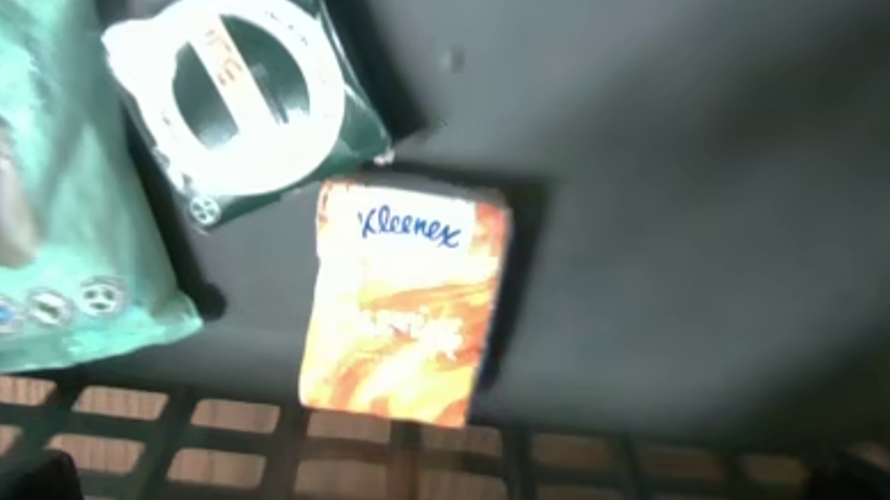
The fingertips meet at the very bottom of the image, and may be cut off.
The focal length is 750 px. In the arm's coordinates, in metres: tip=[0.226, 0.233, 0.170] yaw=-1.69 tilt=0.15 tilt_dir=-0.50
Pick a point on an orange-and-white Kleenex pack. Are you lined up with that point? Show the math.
Orange-and-white Kleenex pack: at (411, 239)
Spot straight below the gripper: (409, 215)
Gap right in the picture ≈ 0.001 m
Gap up in the picture ≈ -0.008 m
Picture right, in the arm's axes = (cos(yaw), sin(yaw)) = (cos(-1.69), sin(-1.69)) = (-0.119, -0.993)
Picture up, in the arm's axes = (-sin(yaw), cos(yaw)) = (0.993, -0.119)
Move = gap right * picture right + gap up * picture up = 0.001 * (-0.119, -0.993) + (-0.008) * (0.993, -0.119) = (-0.008, 0.000) m
Goal = tip + move = (0.226, 0.233) + (-0.008, 0.000) = (0.218, 0.233) m
Length of the move = sqrt((-0.008)^2 + 0.000^2) = 0.008 m
Lined up (within 0.02 m)? 0.008 < 0.02, so yes
